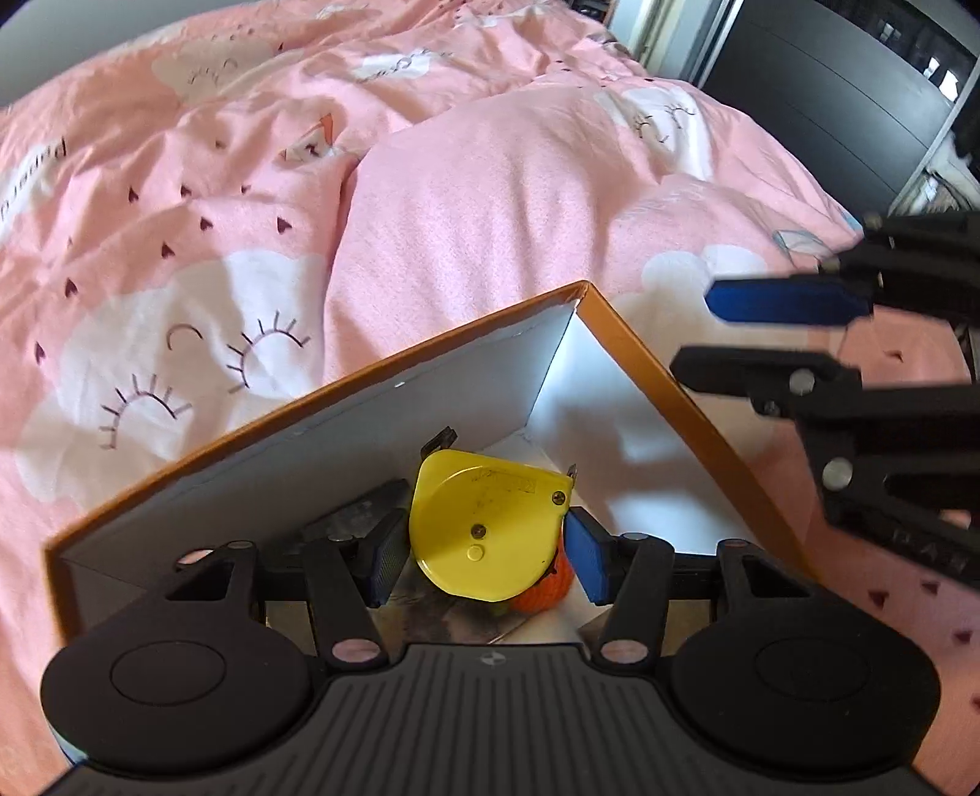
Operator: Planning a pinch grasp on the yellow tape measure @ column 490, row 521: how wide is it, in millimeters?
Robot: Around 44 mm across.
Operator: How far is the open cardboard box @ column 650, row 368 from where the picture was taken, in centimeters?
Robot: Somewhere near 13.4 cm.
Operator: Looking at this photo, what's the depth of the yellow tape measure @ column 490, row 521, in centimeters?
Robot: It's about 12.3 cm away.
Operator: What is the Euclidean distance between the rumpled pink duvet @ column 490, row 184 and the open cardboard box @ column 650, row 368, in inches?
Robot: It's about 5.9 in.
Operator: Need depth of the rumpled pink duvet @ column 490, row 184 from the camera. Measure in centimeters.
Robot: It's 22.7 cm away.
